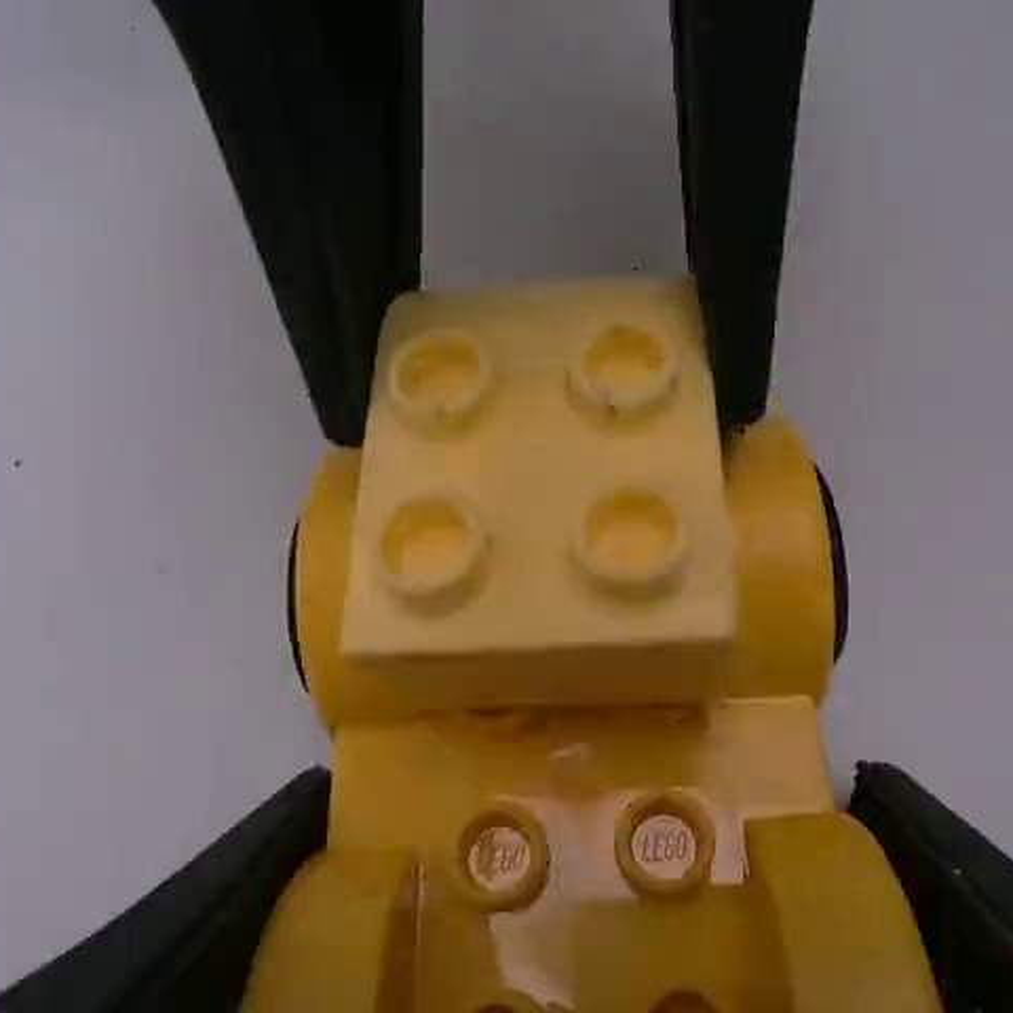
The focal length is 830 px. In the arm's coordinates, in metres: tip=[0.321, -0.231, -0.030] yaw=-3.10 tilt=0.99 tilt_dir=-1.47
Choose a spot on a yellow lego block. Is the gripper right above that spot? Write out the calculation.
Yellow lego block: pixel (541, 501)
Going straight down, the gripper lands at: (602, 813)
Gap right in the image ≈ -0.002 m
Gap up in the image ≈ 0.019 m
Image right, in the arm's axes = (cos(yaw), sin(yaw)) = (cos(-3.10), sin(-3.10)) = (-0.999, -0.042)
Image up, in the arm's axes = (-sin(yaw), cos(yaw)) = (0.042, -0.999)
Move = gap right · image right + gap up · image up = -0.002 · (-0.999, -0.042) + 0.019 · (0.042, -0.999) = (0.003, -0.019) m
Goal = tip + move = (0.321, -0.231) + (0.003, -0.019) = (0.324, -0.250) m
Length of the move = √(0.003² + (-0.019)²) = 0.019 m
Lined up (within 0.02 m)? 0.019 < 0.02, so yes
